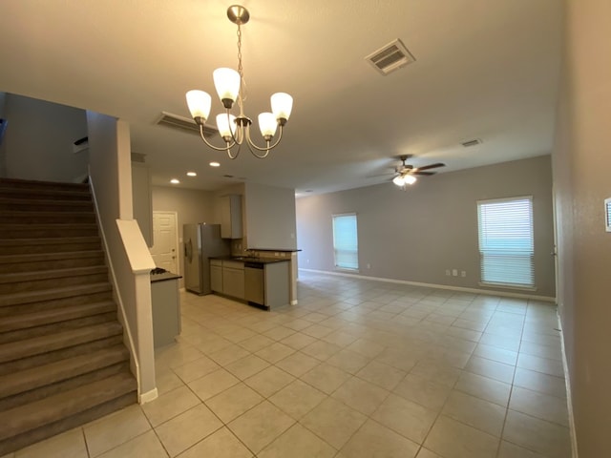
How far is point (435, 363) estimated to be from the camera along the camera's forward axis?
2812 millimetres

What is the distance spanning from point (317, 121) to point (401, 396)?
292 centimetres

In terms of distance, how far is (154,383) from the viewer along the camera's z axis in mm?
2346

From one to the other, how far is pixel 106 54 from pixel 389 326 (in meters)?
4.34

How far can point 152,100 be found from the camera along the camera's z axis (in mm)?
2326

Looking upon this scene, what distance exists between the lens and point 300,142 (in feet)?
11.7

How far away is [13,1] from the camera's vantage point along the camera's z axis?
1.31m

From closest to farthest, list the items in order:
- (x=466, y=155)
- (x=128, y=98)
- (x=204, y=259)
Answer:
(x=128, y=98) → (x=466, y=155) → (x=204, y=259)

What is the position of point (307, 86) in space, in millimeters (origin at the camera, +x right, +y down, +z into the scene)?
(21, -1241, 2178)

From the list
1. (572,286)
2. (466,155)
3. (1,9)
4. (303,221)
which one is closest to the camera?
(1,9)

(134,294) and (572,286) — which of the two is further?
(134,294)

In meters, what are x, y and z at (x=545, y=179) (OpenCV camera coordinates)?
(4.49, -0.92, 4.68)

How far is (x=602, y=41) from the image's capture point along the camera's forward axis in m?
0.87

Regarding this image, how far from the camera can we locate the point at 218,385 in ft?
8.16

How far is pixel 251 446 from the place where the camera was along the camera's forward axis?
1.78m

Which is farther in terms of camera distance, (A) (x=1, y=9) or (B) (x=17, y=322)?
(B) (x=17, y=322)

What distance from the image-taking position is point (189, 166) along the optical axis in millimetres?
4637

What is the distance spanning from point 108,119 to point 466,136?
15.2ft

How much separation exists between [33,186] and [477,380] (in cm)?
665

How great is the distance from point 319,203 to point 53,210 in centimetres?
652

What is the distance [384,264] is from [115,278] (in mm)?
6058

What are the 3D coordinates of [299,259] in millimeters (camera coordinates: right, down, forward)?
(-234, 1135, 9453)

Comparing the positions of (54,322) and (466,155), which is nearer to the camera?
(54,322)
